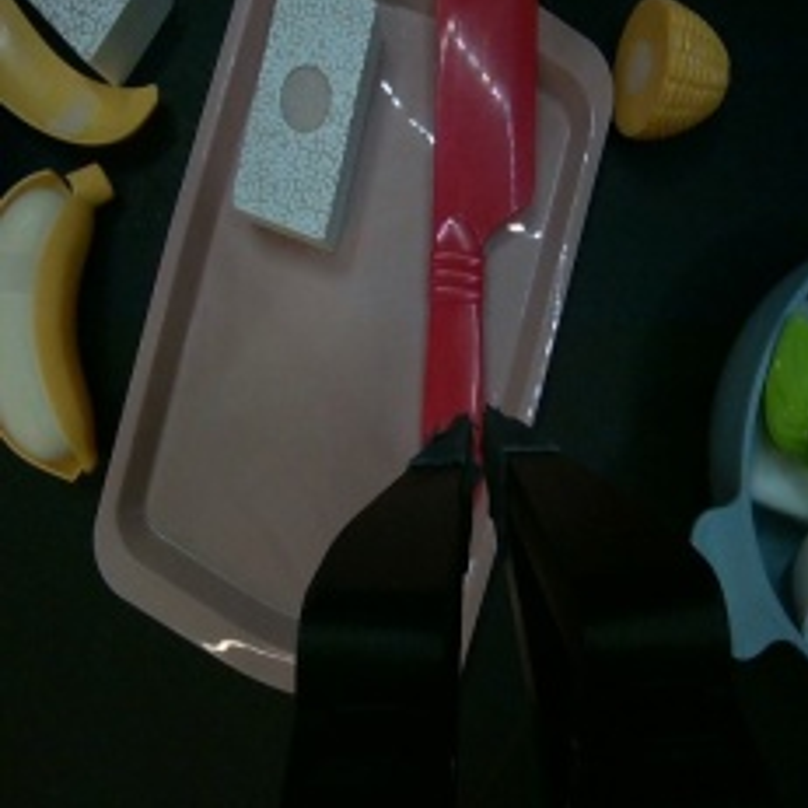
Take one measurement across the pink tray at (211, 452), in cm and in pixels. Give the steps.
Real span ≈ 10.2 cm
Edges: (163, 264), (421, 329)
Apparent span = √((421 − 163)² + (329 − 264)²) = 266 px
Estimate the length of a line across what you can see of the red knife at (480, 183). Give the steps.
Real span ≈ 3.8 cm
Edges: (434, 182), (532, 185)
Apparent span = √((532 − 434)² + (185 − 182)²) = 98 px
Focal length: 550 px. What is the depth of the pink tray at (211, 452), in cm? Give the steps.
Distance = focal length × real span / apparent span = 550 × 10.2 / 266 = 21.1 cm
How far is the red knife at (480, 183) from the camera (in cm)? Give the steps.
Distance = focal length × real span / apparent span = 550 × 3.8 / 98 = 21.3 cm
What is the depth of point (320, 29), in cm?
20.2
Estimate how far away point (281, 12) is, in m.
0.202
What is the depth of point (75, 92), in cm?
21.3
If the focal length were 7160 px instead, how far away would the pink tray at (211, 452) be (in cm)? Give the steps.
Distance = focal length × real span / apparent span = 7160 × 10.2 / 266 = 274.6 cm
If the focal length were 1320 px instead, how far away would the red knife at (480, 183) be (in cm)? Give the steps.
Distance = focal length × real span / apparent span = 1320 × 3.8 / 98 = 51.2 cm
